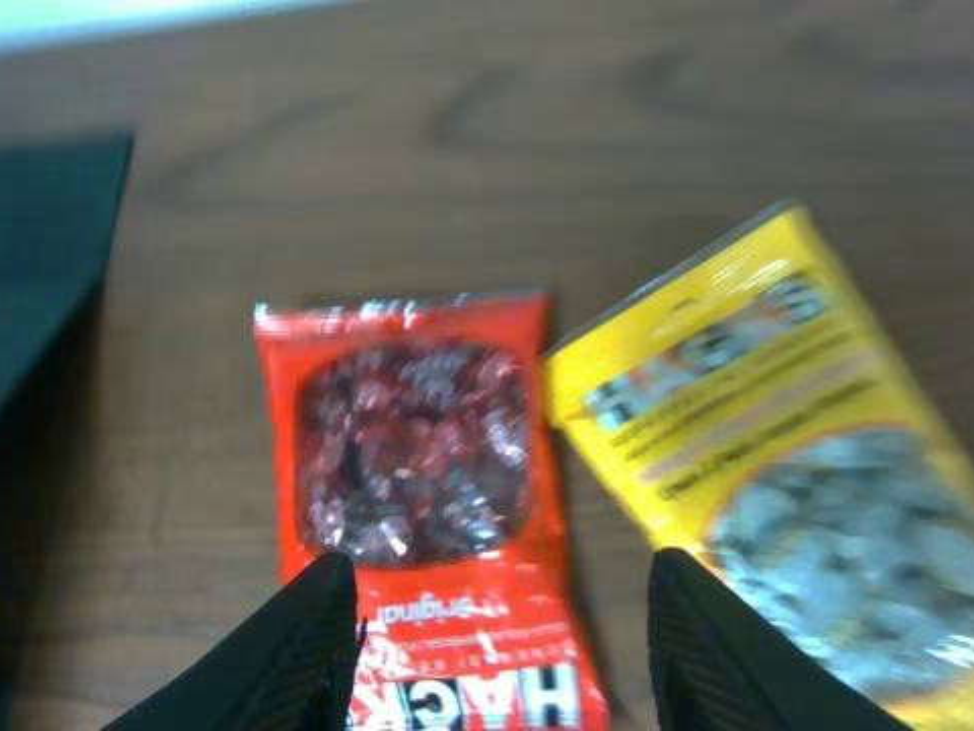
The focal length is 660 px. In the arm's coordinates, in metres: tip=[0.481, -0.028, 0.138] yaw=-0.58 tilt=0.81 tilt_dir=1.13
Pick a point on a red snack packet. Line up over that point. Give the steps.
Red snack packet: at (402, 378)
Where the gripper would land: (546, 612)
Gap right in the picture ≈ -0.048 m
Gap up in the picture ≈ 0.077 m
Picture right, in the arm's axes = (cos(yaw), sin(yaw)) = (cos(-0.58), sin(-0.58)) = (0.836, -0.548)
Picture up, in the arm's axes = (-sin(yaw), cos(yaw)) = (0.548, 0.836)
Move = gap right × picture right + gap up × picture up = -0.048 × (0.836, -0.548) + 0.077 × (0.548, 0.836) = (0.002, 0.091) m
Target = tip + move = (0.481, -0.028) + (0.002, 0.091) = (0.483, 0.063) m
Distance to move = √(0.002² + 0.091²) = 0.091 m
Lined up to begin with (within 0.02 m)? 0.091 ≥ 0.02, so no
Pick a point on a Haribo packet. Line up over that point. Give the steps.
Haribo packet: at (745, 415)
Where the gripper would land: (546, 612)
Gap right in the picture ≈ 0.067 m
Gap up in the picture ≈ 0.060 m
Picture right, in the arm's axes = (cos(yaw), sin(yaw)) = (cos(-0.58), sin(-0.58)) = (0.836, -0.548)
Picture up, in the arm's axes = (-sin(yaw), cos(yaw)) = (0.548, 0.836)
Move = gap right × picture right + gap up × picture up = 0.067 × (0.836, -0.548) + 0.060 × (0.548, 0.836) = (0.089, 0.013) m
Target = tip + move = (0.481, -0.028) + (0.089, 0.013) = (0.570, -0.015) m
Distance to move = √(0.089² + 0.013²) = 0.090 m
Lined up to begin with (within 0.02 m)? 0.090 ≥ 0.02, so no
